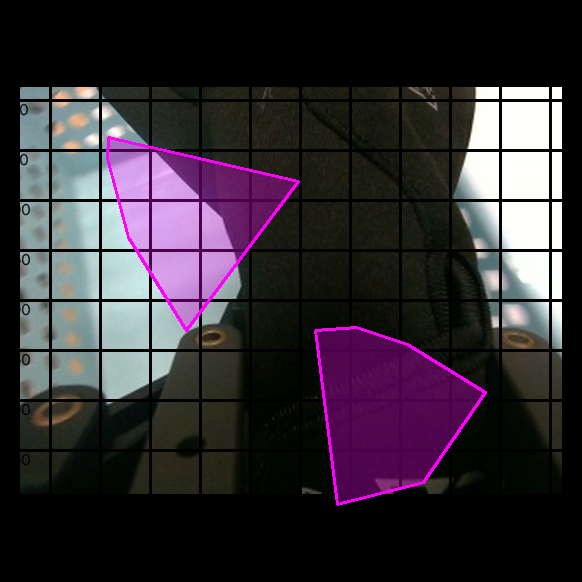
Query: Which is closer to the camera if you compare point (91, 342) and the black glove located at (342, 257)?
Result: black glove located at (342, 257)
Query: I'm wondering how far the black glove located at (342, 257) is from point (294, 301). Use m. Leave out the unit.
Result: 0.013
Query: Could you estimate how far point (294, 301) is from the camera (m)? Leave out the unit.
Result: 0.074
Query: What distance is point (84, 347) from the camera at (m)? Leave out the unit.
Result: 0.212
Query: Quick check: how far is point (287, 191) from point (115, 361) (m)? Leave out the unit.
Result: 0.183
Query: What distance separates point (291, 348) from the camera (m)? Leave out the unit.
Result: 0.074
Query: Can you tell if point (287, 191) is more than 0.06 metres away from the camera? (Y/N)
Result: Y
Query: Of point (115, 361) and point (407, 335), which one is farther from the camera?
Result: point (115, 361)
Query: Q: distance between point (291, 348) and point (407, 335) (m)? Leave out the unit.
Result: 0.023
